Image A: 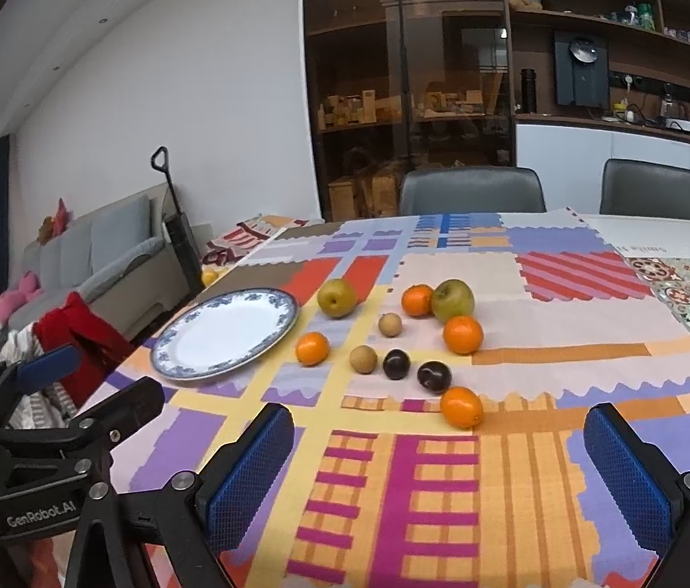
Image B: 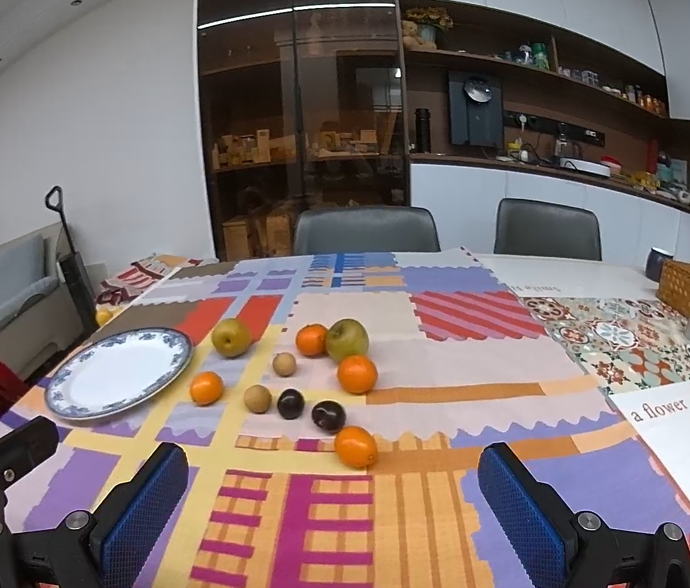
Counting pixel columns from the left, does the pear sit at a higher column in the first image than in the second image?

yes

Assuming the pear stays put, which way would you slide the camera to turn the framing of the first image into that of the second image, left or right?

right

